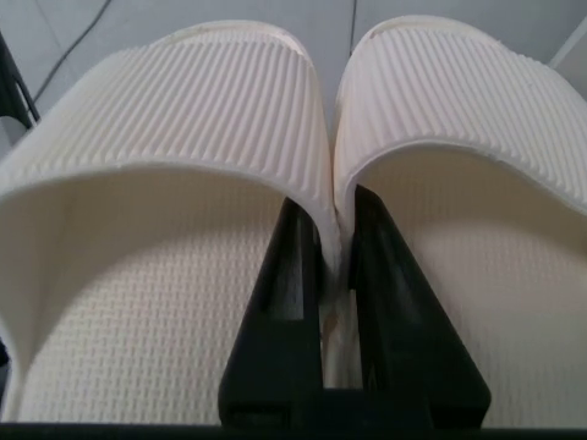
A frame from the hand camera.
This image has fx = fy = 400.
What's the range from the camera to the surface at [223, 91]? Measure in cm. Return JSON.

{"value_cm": 11.7}

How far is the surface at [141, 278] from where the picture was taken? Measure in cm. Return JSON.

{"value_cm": 12.2}

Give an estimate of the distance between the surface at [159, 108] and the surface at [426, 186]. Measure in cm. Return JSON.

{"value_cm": 8.3}

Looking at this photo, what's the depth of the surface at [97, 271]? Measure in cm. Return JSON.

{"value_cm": 12.7}

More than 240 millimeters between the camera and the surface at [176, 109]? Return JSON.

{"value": false}

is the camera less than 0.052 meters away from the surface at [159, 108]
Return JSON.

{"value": false}

